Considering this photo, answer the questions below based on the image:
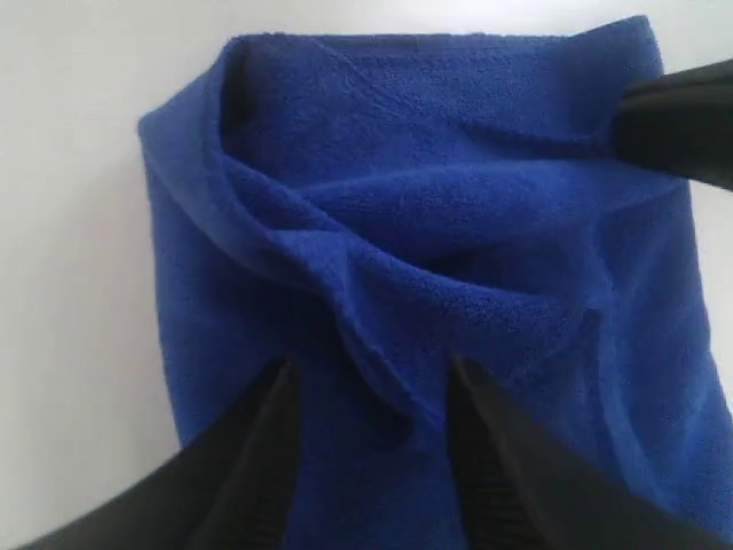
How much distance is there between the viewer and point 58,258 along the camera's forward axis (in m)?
0.158

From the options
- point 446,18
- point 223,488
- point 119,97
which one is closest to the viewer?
point 223,488

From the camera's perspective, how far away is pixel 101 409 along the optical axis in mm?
154

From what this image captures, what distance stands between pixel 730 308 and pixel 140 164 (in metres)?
0.252

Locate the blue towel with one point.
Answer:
(391, 205)

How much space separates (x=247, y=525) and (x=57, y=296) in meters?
0.108

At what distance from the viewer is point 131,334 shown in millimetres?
161

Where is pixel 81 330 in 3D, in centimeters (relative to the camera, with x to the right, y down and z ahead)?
(-7.8, 2.2, 15.7)

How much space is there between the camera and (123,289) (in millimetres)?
162

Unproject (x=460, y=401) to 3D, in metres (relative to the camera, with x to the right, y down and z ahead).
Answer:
(0.018, 0.028, 0.104)

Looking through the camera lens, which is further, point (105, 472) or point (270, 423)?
point (105, 472)

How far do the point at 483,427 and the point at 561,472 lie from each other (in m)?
0.015

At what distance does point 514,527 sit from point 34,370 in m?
0.132

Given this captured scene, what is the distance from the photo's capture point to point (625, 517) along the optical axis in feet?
0.211

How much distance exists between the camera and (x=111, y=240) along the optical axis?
0.164 metres

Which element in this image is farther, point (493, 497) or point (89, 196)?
point (89, 196)

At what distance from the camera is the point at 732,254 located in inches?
10.33

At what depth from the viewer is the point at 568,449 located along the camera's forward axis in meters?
0.080
